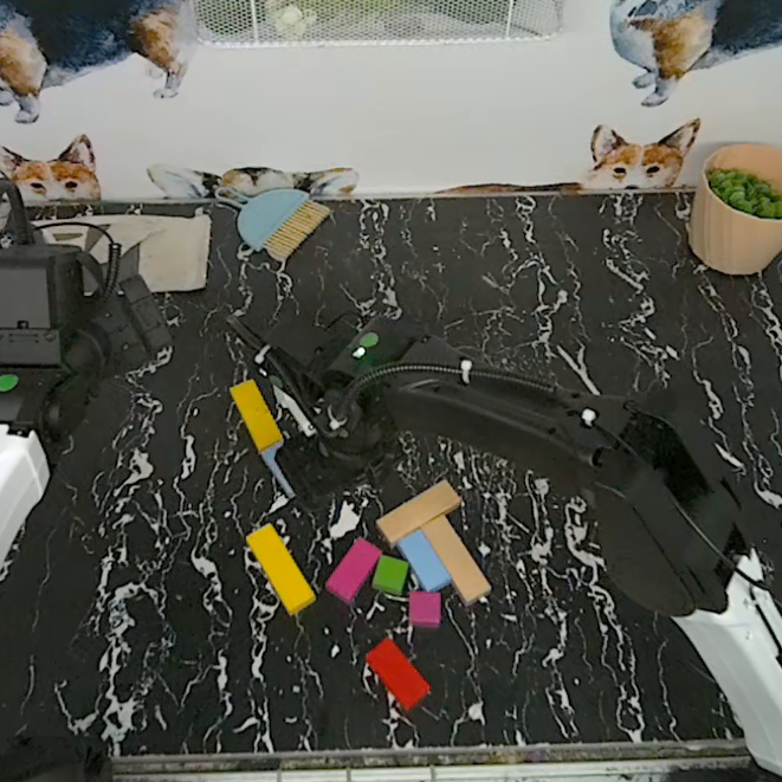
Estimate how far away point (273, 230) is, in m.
1.195
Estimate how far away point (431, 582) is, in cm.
89.4
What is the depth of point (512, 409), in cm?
61.6
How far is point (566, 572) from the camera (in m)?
0.902
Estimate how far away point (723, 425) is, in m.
1.011
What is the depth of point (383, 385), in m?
0.659
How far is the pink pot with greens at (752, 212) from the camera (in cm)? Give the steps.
Edge pixels: (735, 279), (769, 144)
Real span: about 17.6 cm
Span in the image = sqrt((769 - 735)^2 + (279 - 144)^2) = 139 px
Focal length: about 880 px
Depth = focal length * real span / span in the image = 880 * 17.6 / 139 = 111.4 cm
